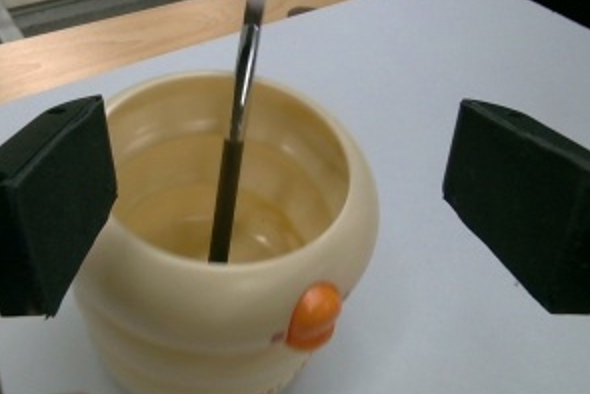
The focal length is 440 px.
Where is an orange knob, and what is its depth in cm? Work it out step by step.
Position in the image: (319, 305)
Endpoints: (304, 349), (326, 282)
Apparent size = √((326 − 304)² + (349 − 282)²) = 71 px
Real size ≈ 1.9 cm
Distance = focal length × real size ÷ apparent size = 440 × 1.9 ÷ 71 = 11.8 cm
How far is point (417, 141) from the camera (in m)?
0.304
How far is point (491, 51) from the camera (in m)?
0.409
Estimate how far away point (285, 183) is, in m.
0.181
